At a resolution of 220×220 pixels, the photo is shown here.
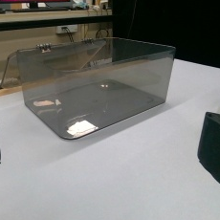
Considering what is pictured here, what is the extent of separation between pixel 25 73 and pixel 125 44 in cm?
22.3

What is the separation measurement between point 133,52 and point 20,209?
35.3 cm

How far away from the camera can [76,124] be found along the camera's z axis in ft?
0.90

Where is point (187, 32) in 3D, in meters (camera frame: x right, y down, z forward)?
(0.477, -0.487, 1.374)

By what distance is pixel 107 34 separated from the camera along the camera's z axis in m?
1.84

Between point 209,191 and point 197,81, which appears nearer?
point 209,191

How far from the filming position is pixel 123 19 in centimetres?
153.6

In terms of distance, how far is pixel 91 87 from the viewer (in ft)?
0.87

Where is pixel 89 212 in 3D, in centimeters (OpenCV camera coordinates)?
(-1.9, 9.2, 18.6)

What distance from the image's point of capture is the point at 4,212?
175 millimetres

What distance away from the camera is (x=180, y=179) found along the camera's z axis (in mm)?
233

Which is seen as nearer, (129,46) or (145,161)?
(145,161)

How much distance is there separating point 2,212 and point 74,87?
15.2 centimetres

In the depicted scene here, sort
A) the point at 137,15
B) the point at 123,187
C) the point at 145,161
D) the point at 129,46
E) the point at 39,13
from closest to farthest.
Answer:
1. the point at 123,187
2. the point at 145,161
3. the point at 129,46
4. the point at 39,13
5. the point at 137,15

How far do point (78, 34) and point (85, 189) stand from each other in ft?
5.32

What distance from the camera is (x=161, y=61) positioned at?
13.61 inches

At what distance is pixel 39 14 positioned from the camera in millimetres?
1384
